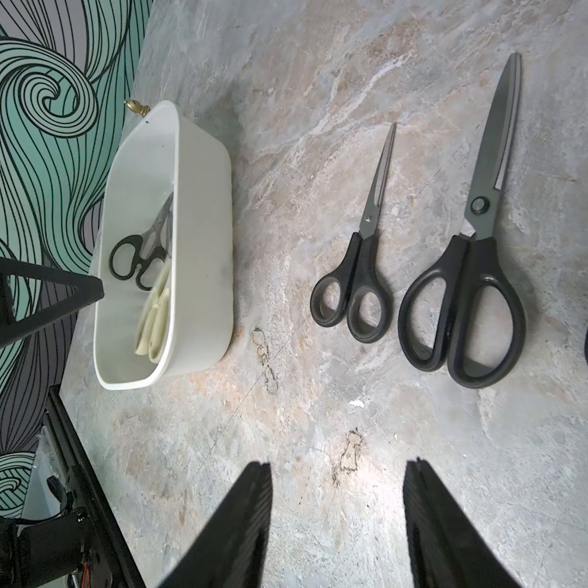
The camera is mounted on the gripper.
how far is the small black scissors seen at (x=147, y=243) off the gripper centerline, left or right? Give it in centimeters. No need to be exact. 21cm to the left, approximately.
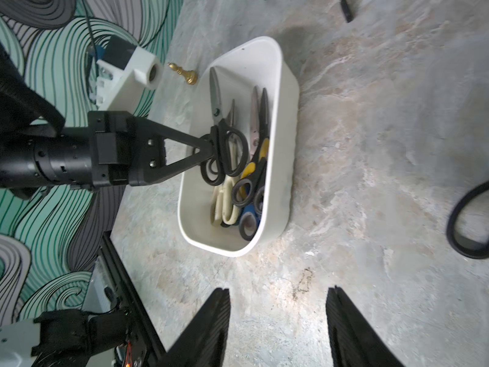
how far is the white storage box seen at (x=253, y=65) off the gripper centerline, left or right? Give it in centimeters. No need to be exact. 3cm to the left, approximately.
